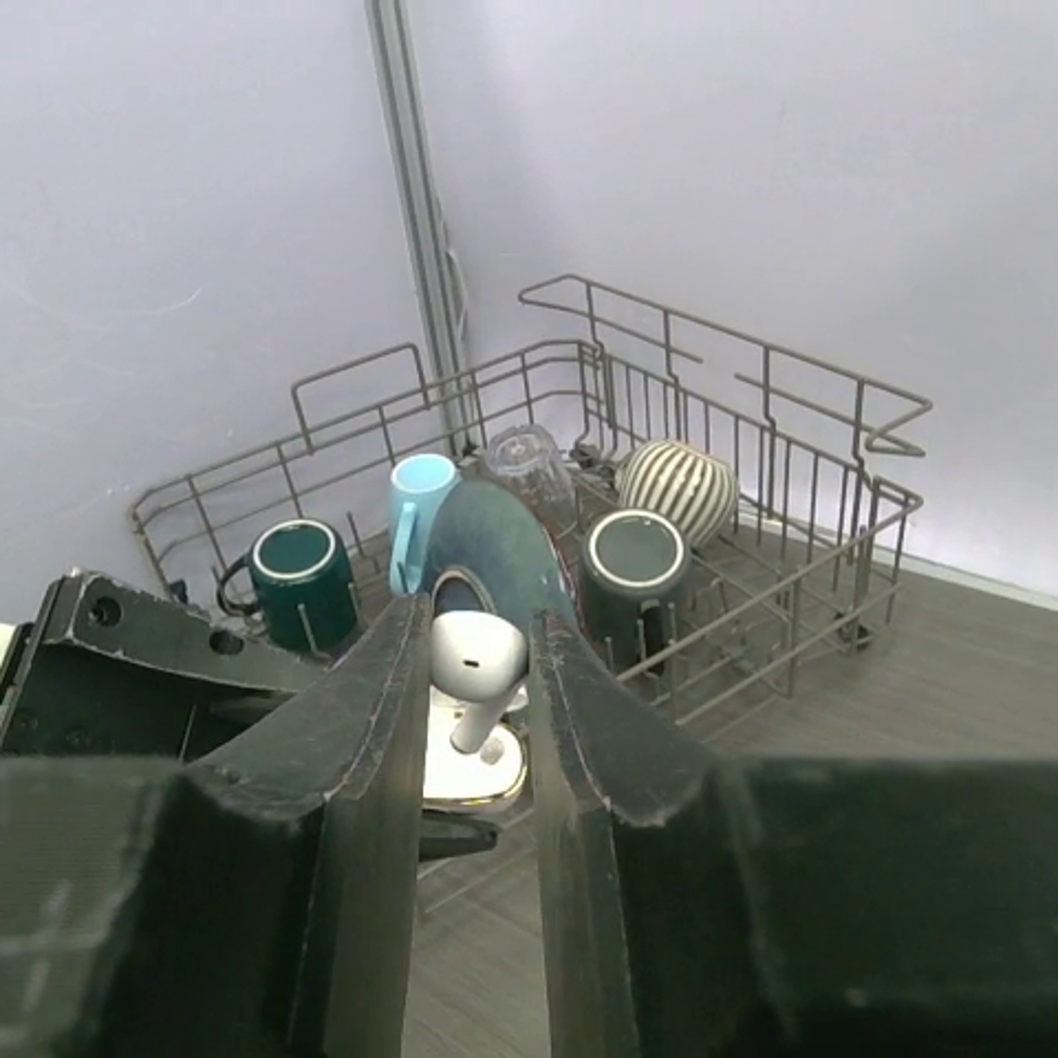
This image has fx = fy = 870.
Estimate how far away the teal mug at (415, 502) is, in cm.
76.9
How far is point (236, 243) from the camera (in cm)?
78.0
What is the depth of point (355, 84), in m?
0.834
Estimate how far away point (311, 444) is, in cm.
89.4
